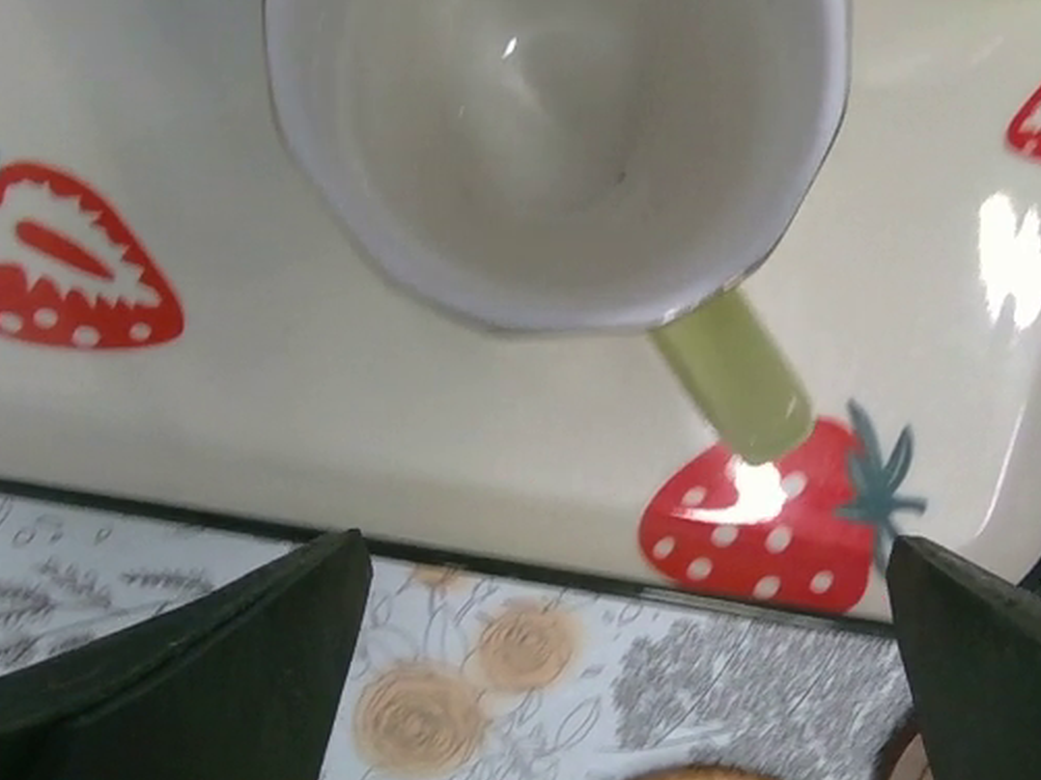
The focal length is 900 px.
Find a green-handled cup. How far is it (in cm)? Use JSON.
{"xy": [563, 119], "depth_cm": 23.5}
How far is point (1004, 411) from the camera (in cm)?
26.6
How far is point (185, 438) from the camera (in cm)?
24.4
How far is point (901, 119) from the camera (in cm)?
24.4
